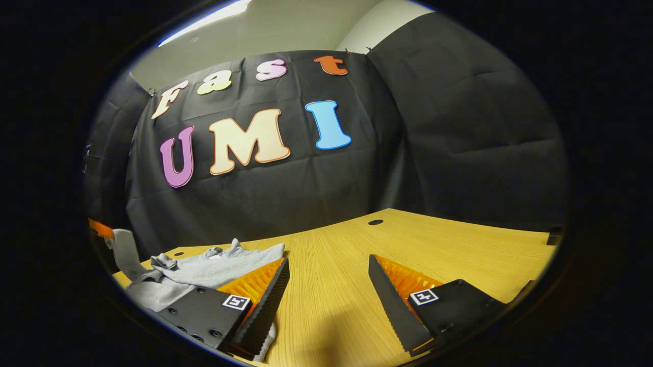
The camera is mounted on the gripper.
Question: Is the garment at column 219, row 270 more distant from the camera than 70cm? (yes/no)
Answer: No

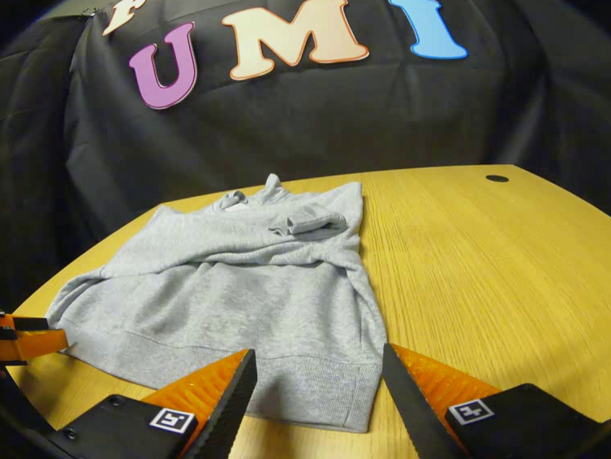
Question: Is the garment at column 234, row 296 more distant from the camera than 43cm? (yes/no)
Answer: No

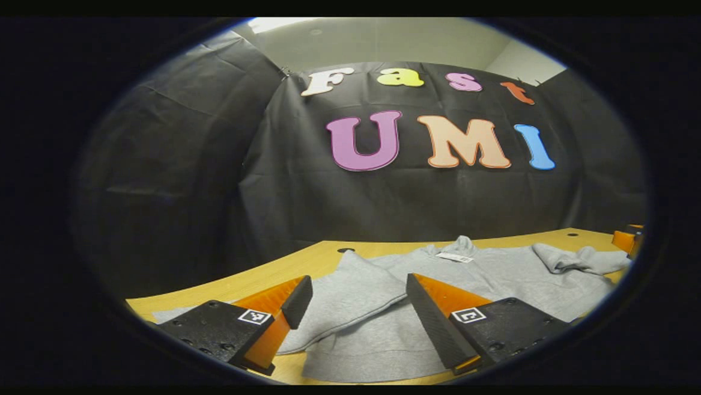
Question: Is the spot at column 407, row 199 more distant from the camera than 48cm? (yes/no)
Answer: Yes

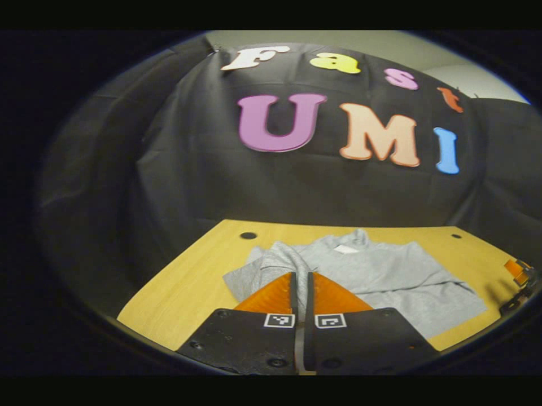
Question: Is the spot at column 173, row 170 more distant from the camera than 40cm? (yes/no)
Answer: Yes

